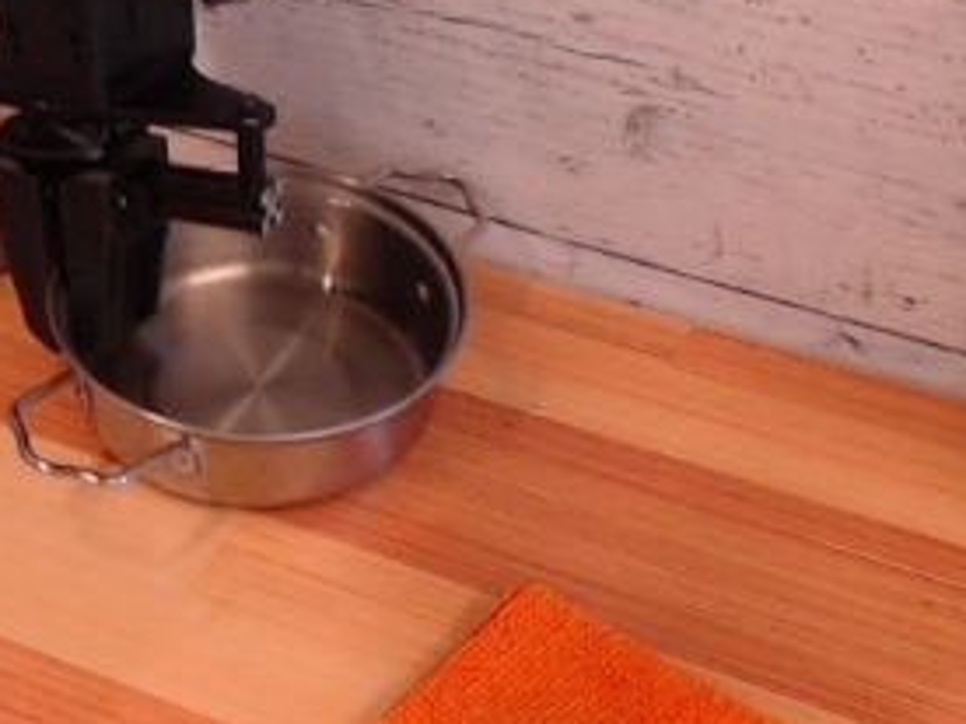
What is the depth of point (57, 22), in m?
0.479
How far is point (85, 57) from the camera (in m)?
0.481
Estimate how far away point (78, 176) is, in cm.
50.7
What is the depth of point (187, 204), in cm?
49.7
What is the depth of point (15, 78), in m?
0.493
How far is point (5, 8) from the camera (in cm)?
48.4
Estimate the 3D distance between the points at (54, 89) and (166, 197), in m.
0.036
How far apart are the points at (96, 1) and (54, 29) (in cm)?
1.3
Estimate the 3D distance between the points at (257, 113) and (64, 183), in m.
0.057
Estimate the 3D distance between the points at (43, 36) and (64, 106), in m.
0.016
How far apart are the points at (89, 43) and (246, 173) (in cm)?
4.6
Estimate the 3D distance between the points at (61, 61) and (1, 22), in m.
0.017
